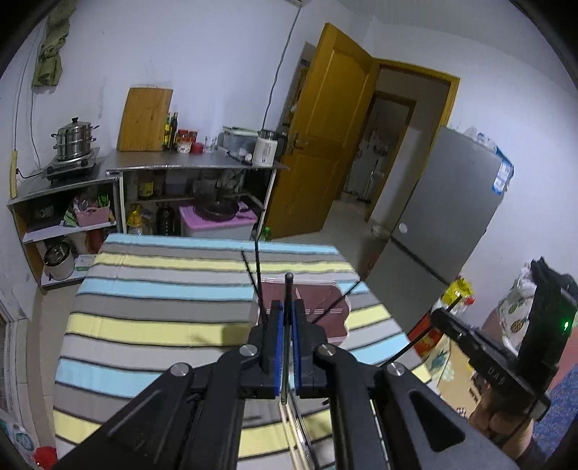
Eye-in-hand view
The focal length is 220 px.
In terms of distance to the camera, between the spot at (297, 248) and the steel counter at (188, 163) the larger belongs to the steel counter at (188, 163).
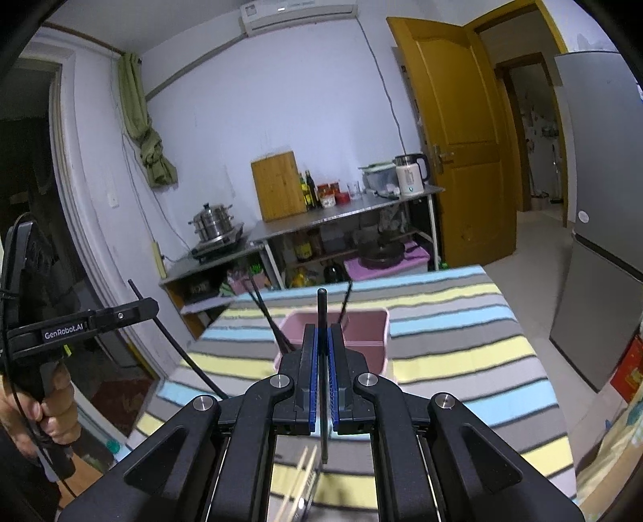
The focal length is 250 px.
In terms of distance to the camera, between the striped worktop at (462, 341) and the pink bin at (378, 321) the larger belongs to the striped worktop.
